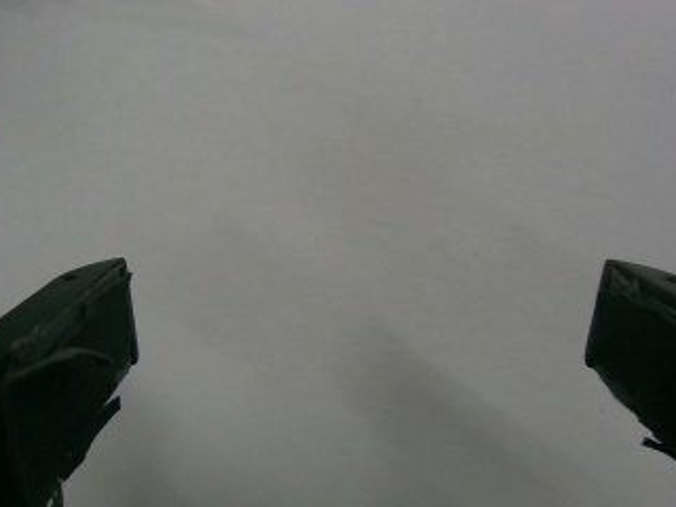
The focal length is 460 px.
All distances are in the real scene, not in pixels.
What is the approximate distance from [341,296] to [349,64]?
0.110m

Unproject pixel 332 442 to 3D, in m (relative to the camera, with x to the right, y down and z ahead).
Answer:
(-0.002, 0.059, 0.143)

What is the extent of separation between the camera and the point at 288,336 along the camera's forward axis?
15.6 cm

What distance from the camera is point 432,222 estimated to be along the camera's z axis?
0.566 ft

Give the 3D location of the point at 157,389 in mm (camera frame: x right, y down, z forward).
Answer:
(-60, 45, 150)

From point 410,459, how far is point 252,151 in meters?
0.129

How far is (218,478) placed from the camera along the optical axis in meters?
0.139

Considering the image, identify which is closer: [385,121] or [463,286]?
[463,286]

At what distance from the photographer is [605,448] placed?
0.141m

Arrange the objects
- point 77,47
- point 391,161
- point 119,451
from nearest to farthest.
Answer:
point 119,451 < point 391,161 < point 77,47

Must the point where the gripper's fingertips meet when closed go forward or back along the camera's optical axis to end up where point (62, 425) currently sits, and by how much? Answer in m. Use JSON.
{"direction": "back", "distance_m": 0.048}

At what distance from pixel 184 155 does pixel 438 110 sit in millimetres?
107

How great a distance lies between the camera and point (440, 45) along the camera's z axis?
0.210m

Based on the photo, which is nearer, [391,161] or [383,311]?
[383,311]

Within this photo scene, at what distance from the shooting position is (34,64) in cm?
21.2

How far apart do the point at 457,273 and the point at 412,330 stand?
27 millimetres

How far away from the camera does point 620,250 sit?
0.546 feet

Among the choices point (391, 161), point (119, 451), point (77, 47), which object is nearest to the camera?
point (119, 451)

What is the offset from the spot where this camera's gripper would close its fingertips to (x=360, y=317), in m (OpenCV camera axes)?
(0.004, 0.016, 0.046)

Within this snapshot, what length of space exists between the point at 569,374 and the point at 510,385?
0.063 feet

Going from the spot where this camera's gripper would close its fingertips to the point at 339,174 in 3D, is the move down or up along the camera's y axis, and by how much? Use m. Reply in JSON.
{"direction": "up", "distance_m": 0.038}

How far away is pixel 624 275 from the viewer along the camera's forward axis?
0.084 meters

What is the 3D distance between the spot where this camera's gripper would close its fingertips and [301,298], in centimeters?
5.3

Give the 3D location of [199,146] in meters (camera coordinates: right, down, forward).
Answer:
(-0.058, -0.045, 0.190)

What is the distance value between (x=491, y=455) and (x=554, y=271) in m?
0.066

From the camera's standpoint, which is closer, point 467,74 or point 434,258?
point 434,258

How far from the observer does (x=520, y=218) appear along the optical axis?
0.173 m
